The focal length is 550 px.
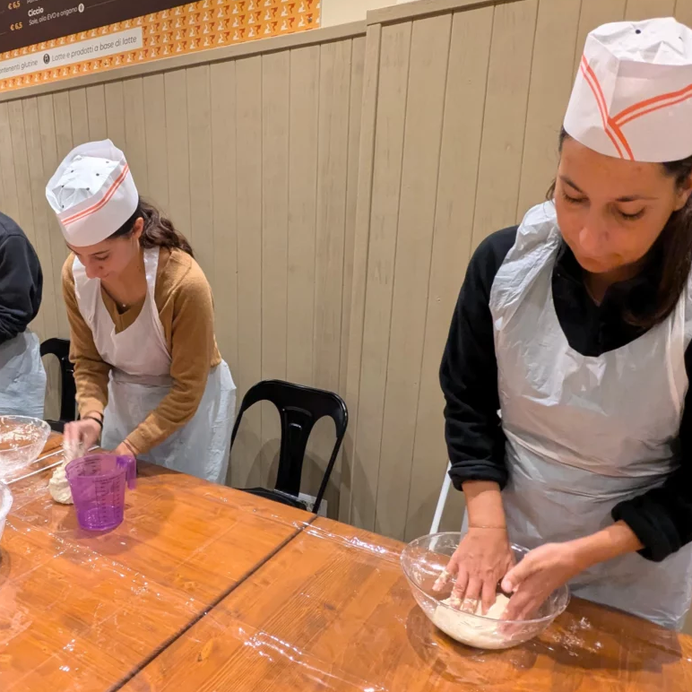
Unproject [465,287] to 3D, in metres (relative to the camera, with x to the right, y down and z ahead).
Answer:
(0.23, -0.11, 1.08)

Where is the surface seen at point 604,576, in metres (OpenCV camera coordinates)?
(0.50, 0.45, 1.04)

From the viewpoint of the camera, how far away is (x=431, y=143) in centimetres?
175

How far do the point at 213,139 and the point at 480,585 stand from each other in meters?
1.99

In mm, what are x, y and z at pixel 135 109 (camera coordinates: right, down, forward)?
(-917, -1022, 2453)

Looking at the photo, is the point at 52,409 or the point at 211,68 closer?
the point at 211,68

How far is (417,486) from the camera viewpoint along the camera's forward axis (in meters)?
1.97

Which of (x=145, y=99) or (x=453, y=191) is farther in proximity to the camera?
(x=145, y=99)

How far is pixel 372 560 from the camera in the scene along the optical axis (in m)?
1.04

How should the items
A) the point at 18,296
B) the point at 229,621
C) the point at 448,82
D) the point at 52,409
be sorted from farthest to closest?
1. the point at 52,409
2. the point at 18,296
3. the point at 448,82
4. the point at 229,621

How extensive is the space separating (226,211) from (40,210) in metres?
1.31

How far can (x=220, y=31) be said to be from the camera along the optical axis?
2230mm

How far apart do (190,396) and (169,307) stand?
0.80 ft

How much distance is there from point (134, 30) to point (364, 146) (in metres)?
1.34

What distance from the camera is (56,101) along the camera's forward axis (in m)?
2.72

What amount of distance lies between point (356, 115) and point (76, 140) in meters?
1.54

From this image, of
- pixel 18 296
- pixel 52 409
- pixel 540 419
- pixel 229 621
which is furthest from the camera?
pixel 52 409

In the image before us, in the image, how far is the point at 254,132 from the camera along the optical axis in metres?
2.16

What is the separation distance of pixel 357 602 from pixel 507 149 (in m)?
1.32

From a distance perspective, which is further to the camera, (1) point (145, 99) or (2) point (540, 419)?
(1) point (145, 99)

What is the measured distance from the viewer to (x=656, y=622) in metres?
1.00

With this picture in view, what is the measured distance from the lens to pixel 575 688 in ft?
2.49

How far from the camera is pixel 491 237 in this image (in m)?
1.08
